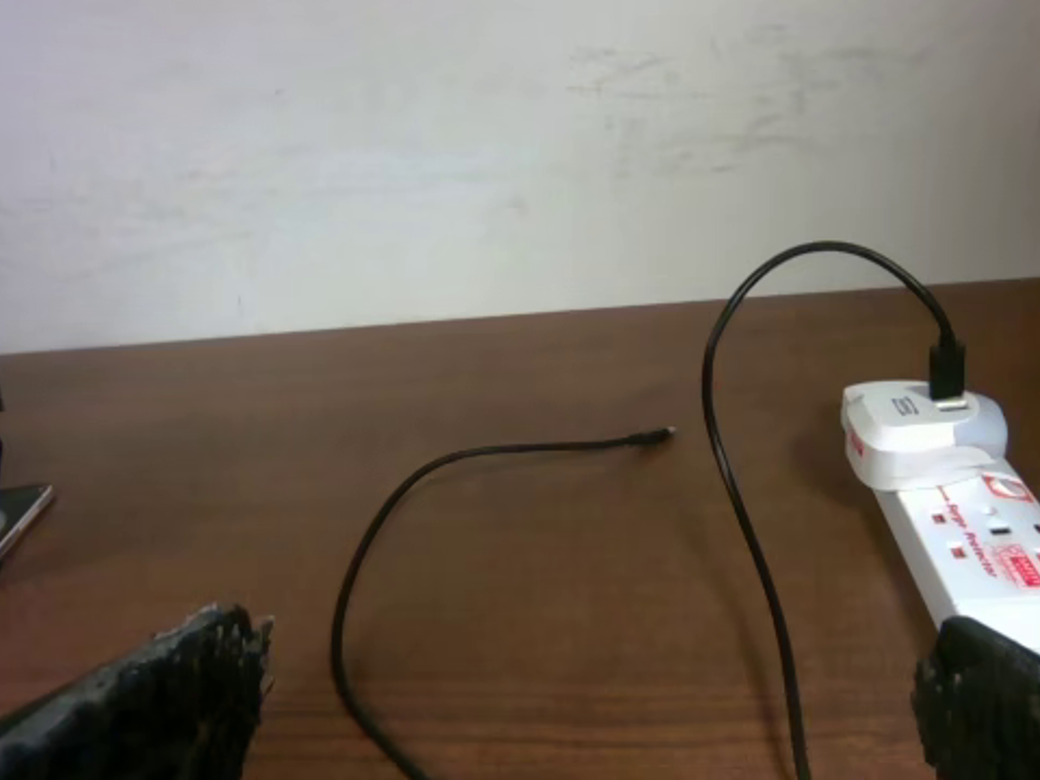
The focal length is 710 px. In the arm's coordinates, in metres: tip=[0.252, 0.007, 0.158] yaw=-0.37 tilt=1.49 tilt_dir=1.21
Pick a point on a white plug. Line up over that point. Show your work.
White plug: at (919, 434)
Where the gripper would land: below the picture
Error right in the picture ≈ 0.139 m
Error up in the picture ≈ 0.213 m
Picture right, in the arm's axes = (cos(yaw), sin(yaw)) = (cos(-0.37), sin(-0.37)) = (0.932, -0.362)
Picture up, in the arm's axes = (-sin(yaw), cos(yaw)) = (0.362, 0.932)
Move = error right × picture right + error up × picture up = 0.139 × (0.932, -0.362) + 0.213 × (0.362, 0.932) = (0.207, 0.148) m
New position = tip + move = (0.252, 0.007) + (0.207, 0.148) = (0.459, 0.155) m
Length of the move = √(0.207² + 0.148²) = 0.254 m
Lined up to begin with (within 0.02 m)? 0.254 ≥ 0.02, so no
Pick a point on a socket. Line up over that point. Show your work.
Socket: at (995, 540)
Where the gripper would land: below the picture
Error right in the picture ≈ 0.158 m
Error up in the picture ≈ 0.168 m
Picture right, in the arm's axes = (cos(yaw), sin(yaw)) = (cos(-0.37), sin(-0.37)) = (0.932, -0.362)
Picture up, in the arm's axes = (-sin(yaw), cos(yaw)) = (0.362, 0.932)
Move = error right × picture right + error up × picture up = 0.158 × (0.932, -0.362) + 0.168 × (0.362, 0.932) = (0.208, 0.099) m
New position = tip + move = (0.252, 0.007) + (0.208, 0.099) = (0.460, 0.106) m
Length of the move = √(0.208² + 0.099²) = 0.230 m
Lined up to begin with (within 0.02 m)? 0.230 ≥ 0.02, so no
